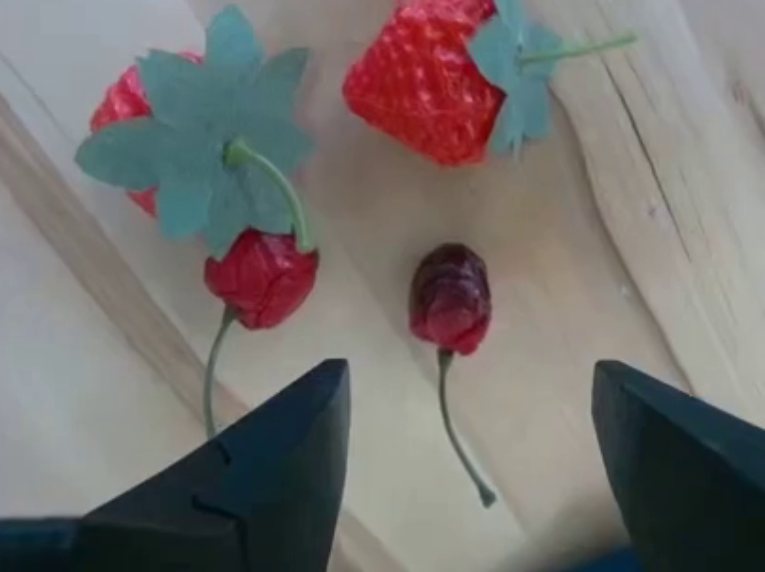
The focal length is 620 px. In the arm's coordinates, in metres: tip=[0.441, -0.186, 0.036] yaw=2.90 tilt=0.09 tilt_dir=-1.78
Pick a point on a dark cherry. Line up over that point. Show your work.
Dark cherry: pixel (448, 297)
Spot straight below the gripper: (480, 338)
Gap right in the image: about -0.006 m
Gap up in the image: about 0.009 m
Image right, in the arm's axes = (cos(yaw), sin(yaw)) = (cos(2.90), sin(2.90)) = (-0.971, 0.239)
Image up, in the arm's axes = (-sin(yaw), cos(yaw)) = (-0.239, -0.971)
Move = gap right * image right + gap up * image up = -0.006 * (-0.971, 0.239) + 0.009 * (-0.239, -0.971) = (0.004, -0.010) m
Target = tip + move = (0.441, -0.186) + (0.004, -0.010) = (0.445, -0.196) m
Distance to move = sqrt(0.004^2 + (-0.010)^2) = 0.011 m
Lined up already (within 0.02 m)? 0.011 < 0.02, so yes
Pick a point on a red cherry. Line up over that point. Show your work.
Red cherry: pixel (261, 278)
Spot straight below the gripper: (480, 338)
Gap right in the image: about -0.045 m
Gap up in the image: about 0.013 m
Image right, in the arm's axes = (cos(yaw), sin(yaw)) = (cos(2.90), sin(2.90)) = (-0.971, 0.239)
Image up, in the arm's axes = (-sin(yaw), cos(yaw)) = (-0.239, -0.971)
Move = gap right * image right + gap up * image up = -0.045 * (-0.971, 0.239) + 0.013 * (-0.239, -0.971) = (0.041, -0.023) m
Target = tip + move = (0.441, -0.186) + (0.041, -0.023) = (0.482, -0.209) m
Distance to move = sqrt(0.041^2 + (-0.023)^2) = 0.047 m
Lined up already (within 0.02 m)? 0.047 >= 0.02, so no
